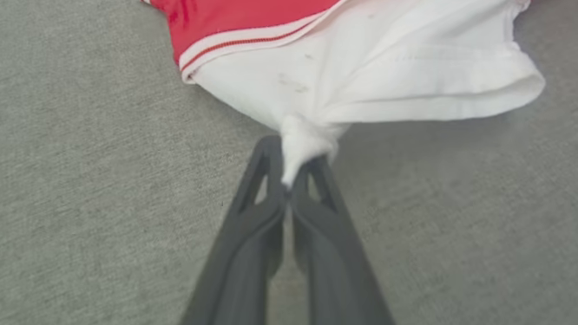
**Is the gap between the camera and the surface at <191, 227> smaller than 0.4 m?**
yes

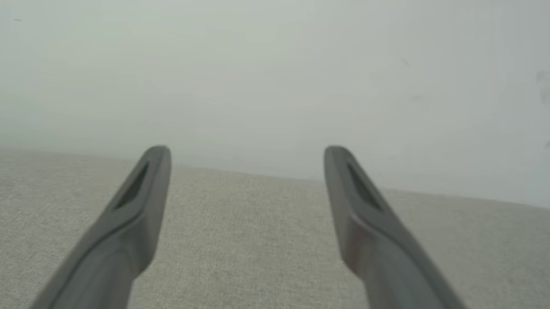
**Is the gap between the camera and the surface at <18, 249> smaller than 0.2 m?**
no

